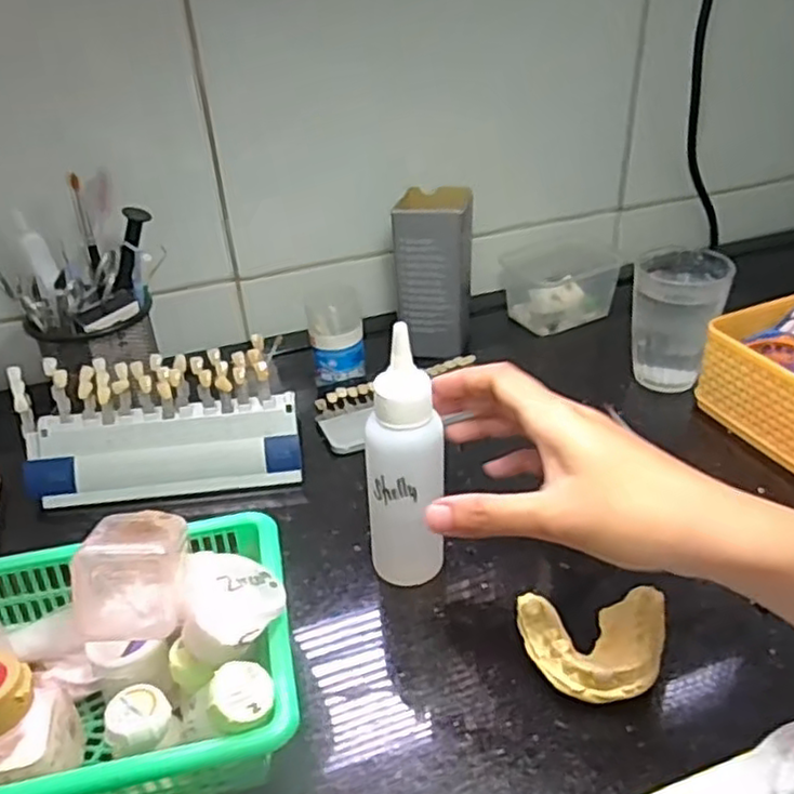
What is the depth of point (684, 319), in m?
0.511
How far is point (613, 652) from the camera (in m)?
0.334
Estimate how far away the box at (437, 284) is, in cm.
62.3
